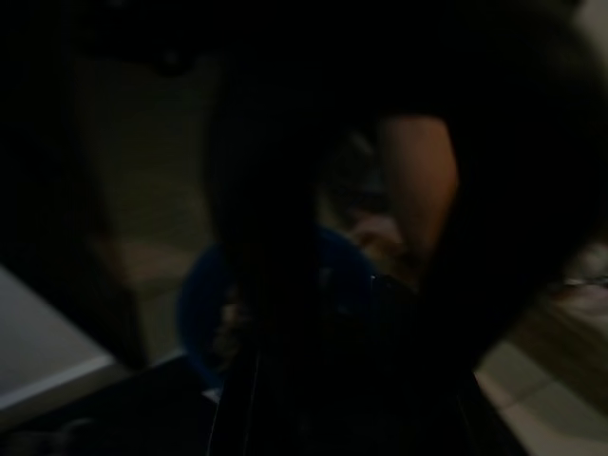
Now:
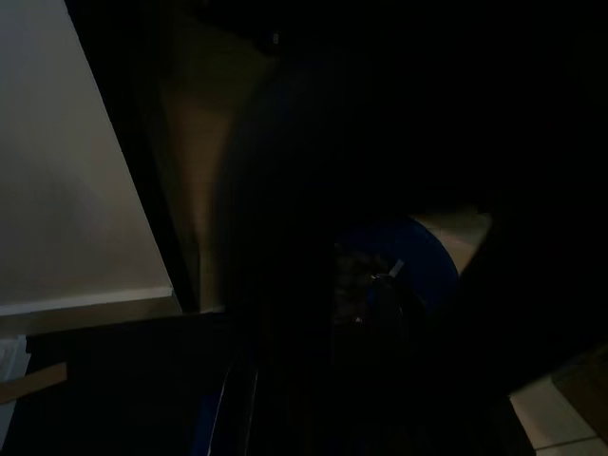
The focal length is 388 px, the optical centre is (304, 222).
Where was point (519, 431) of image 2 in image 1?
on the gripper
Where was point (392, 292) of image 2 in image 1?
on the gripper
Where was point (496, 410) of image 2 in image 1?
on the gripper
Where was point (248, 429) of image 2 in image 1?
on the gripper
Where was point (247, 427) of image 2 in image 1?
on the gripper
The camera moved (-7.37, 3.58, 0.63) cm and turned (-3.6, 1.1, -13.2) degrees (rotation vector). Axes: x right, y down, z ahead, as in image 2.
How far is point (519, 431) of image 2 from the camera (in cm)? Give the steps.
Same point in image 1: it moves with the camera, so can't triangulate
Estimated depth ≈ 7.7 cm
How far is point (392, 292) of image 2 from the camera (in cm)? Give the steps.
Same point in image 1: it moves with the camera, so can't triangulate
Estimated depth ≈ 9.6 cm
